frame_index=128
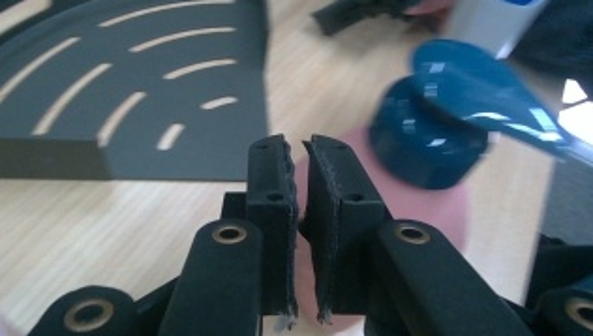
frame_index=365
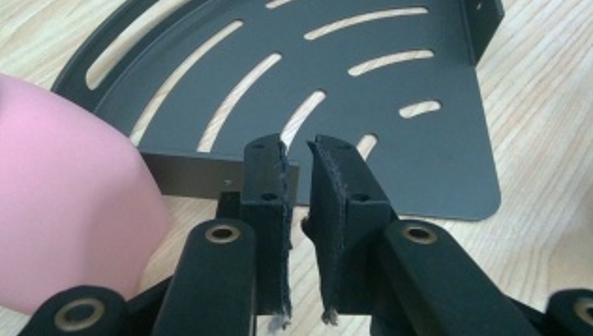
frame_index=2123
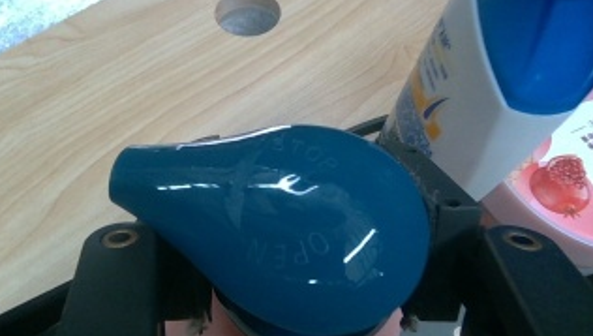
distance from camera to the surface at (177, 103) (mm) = 263
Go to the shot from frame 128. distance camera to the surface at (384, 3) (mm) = 309
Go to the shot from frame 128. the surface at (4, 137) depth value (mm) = 199
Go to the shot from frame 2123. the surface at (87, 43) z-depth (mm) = 280
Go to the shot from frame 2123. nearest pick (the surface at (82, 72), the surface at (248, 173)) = surface at (248, 173)
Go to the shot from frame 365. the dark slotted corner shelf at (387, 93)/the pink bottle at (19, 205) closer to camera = pink bottle
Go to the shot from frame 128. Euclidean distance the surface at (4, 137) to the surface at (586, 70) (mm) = 428
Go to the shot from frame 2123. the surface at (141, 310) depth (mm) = 57
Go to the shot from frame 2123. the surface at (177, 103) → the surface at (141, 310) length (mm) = 222
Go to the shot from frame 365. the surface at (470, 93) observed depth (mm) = 244
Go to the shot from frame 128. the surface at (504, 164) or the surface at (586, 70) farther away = surface at (586, 70)
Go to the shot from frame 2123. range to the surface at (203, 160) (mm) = 74
